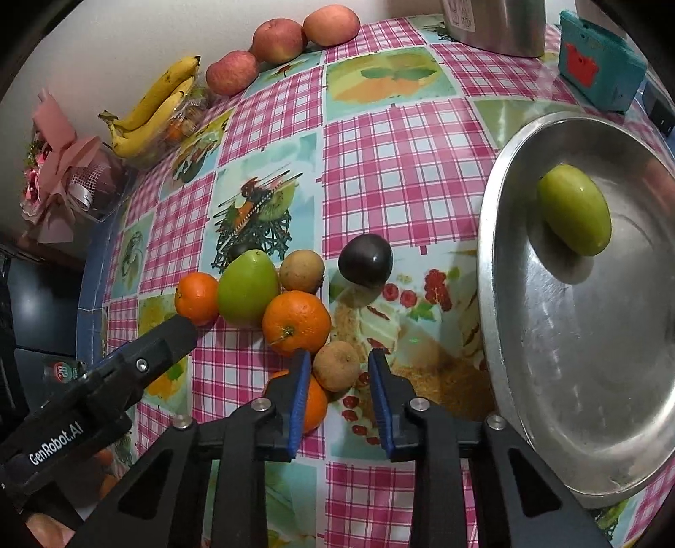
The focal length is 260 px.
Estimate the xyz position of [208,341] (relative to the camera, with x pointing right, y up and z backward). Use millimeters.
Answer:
(-103, -41, -187)

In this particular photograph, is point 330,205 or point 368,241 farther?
point 330,205

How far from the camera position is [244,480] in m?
0.046

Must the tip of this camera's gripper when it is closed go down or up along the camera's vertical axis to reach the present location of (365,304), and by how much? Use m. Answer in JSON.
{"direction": "up", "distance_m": 0.029}

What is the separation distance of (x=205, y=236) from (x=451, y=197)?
207 mm

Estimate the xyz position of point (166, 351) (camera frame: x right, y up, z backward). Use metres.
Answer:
(-0.075, -0.027, -0.094)

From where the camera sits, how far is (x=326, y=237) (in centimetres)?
16.5

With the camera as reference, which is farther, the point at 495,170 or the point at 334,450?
the point at 334,450

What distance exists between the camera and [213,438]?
0.208ft

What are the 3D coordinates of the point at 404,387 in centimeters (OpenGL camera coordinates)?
(2.5, -3.6, -9.0)

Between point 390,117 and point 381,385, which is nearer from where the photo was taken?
point 381,385

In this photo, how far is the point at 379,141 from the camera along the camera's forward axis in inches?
6.52

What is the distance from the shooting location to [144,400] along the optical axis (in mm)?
213

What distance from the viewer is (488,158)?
13.2 cm

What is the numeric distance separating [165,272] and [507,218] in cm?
29.7

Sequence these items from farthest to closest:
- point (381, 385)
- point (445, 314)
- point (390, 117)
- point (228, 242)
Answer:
1. point (228, 242)
2. point (390, 117)
3. point (445, 314)
4. point (381, 385)

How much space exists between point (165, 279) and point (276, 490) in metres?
0.226

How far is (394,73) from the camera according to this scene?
175 millimetres

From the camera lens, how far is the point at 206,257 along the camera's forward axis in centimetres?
20.9

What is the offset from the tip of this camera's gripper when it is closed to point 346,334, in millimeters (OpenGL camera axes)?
(5, 11, -18)

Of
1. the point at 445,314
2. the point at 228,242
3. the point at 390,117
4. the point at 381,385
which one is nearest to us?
the point at 381,385

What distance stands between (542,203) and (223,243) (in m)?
0.231

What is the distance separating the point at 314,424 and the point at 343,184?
0.498 ft

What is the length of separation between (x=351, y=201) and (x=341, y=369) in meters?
0.106

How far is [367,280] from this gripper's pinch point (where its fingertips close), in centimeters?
4.4

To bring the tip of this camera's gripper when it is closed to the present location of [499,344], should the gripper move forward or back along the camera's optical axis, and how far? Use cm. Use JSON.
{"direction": "back", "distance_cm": 4.3}

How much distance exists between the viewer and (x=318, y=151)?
0.605 ft
